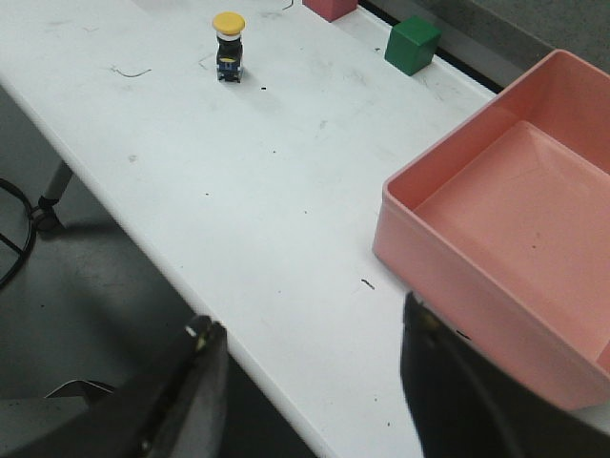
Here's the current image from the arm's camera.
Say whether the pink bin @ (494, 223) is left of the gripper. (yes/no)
no
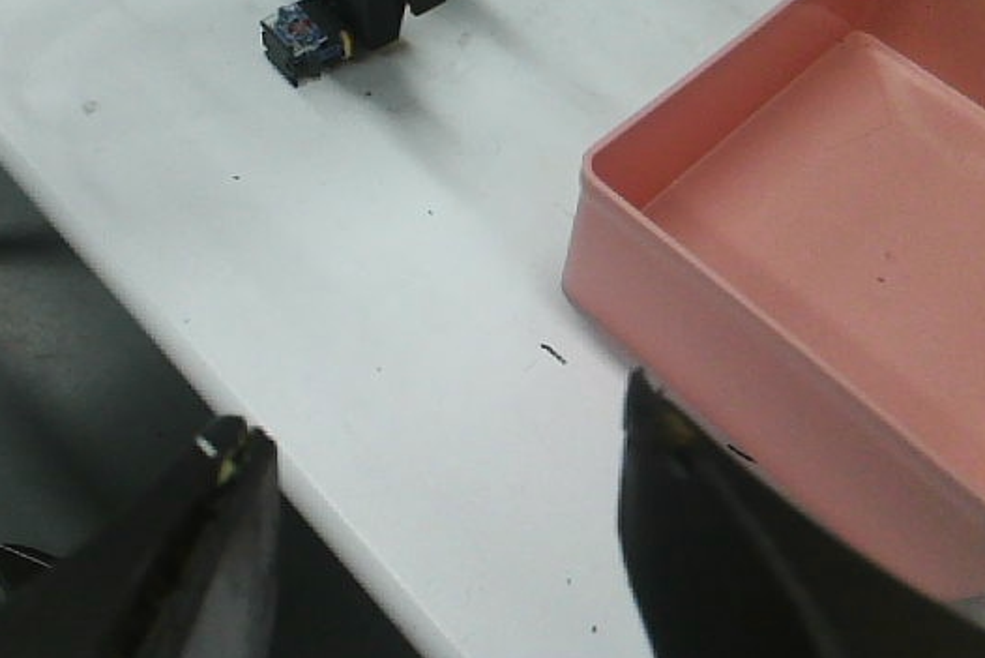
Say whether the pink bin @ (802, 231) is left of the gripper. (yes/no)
no
